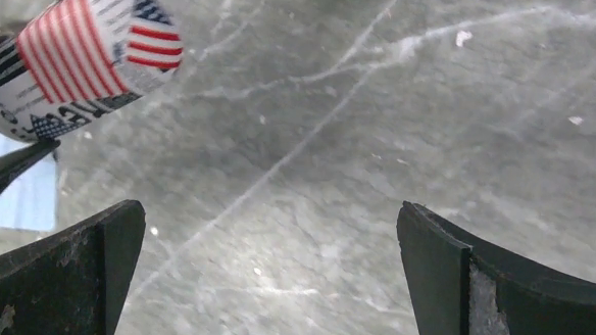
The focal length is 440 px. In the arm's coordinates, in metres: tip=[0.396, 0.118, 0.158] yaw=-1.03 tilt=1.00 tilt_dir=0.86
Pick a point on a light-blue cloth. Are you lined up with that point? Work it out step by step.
Light-blue cloth: at (22, 209)
Going straight down, the gripper lands at: (380, 197)
Error right in the picture: about -0.352 m
Error up in the picture: about -0.019 m
Picture right, in the arm's axes = (cos(yaw), sin(yaw)) = (cos(-1.03), sin(-1.03)) = (0.515, -0.857)
Picture up, in the arm's axes = (-sin(yaw), cos(yaw)) = (0.857, 0.515)
Move = error right * picture right + error up * picture up = -0.352 * (0.515, -0.857) + (-0.019) * (0.857, 0.515) = (-0.198, 0.292) m
New position = tip + move = (0.396, 0.118) + (-0.198, 0.292) = (0.198, 0.410) m
Length of the move = sqrt((-0.198)^2 + 0.292^2) = 0.353 m
Lined up (within 0.02 m)? 0.353 >= 0.02, so no
